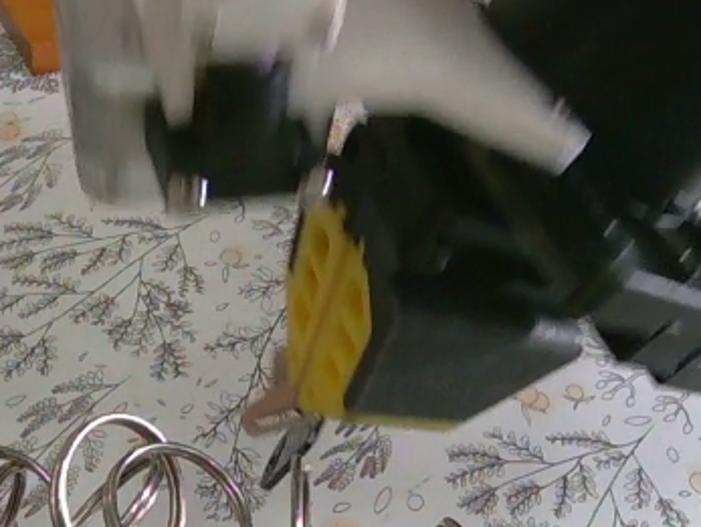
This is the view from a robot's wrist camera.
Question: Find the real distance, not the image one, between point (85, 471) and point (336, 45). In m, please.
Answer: 0.198 metres

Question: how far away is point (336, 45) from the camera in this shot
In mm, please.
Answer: 105 millimetres

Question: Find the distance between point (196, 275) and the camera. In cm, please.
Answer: 32.2 centimetres

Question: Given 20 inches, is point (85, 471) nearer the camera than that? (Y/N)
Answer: Y

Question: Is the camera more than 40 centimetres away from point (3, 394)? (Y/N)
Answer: N

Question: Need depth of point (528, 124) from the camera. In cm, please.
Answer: 12.5 centimetres

